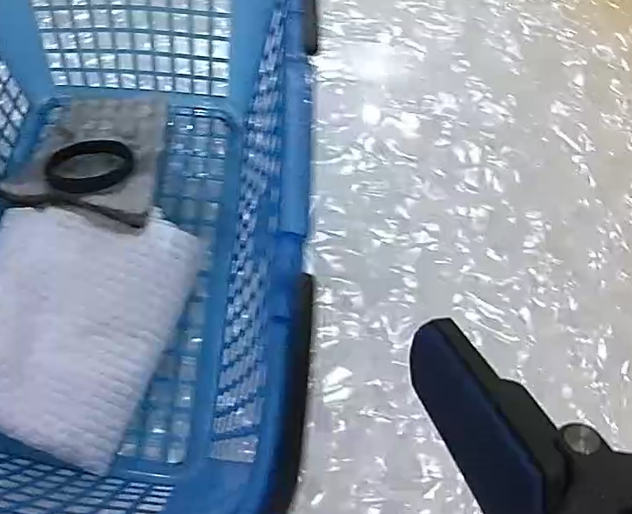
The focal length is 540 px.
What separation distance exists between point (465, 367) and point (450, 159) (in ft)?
0.825

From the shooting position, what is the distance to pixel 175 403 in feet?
0.807

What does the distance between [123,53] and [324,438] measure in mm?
233

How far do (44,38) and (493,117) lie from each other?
0.291 m

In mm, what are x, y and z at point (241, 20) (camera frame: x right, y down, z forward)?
(-35, -118, 251)

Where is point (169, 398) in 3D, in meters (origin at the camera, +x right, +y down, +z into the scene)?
(-0.067, 0.069, 0.246)

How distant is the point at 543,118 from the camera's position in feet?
1.166

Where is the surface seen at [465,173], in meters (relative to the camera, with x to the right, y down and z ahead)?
(0.095, -0.049, 0.326)

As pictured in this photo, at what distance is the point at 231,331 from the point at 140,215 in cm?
6.8

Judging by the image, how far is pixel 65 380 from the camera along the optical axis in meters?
0.208

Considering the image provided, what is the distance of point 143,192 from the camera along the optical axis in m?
0.247

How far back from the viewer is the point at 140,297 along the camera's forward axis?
22.9cm

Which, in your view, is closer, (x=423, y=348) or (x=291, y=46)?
(x=423, y=348)

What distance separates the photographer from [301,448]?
0.130m

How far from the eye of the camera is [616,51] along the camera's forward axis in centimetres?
40.4

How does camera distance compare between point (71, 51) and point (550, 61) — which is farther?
point (550, 61)

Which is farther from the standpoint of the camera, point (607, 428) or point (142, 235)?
point (607, 428)

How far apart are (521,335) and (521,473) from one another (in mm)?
233

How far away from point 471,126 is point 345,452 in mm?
216

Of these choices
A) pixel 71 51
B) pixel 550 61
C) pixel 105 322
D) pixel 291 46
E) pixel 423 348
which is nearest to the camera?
pixel 423 348

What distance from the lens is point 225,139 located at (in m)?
0.304

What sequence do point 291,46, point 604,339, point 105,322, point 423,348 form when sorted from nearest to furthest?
point 423,348, point 291,46, point 105,322, point 604,339

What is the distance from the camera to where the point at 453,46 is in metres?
0.368
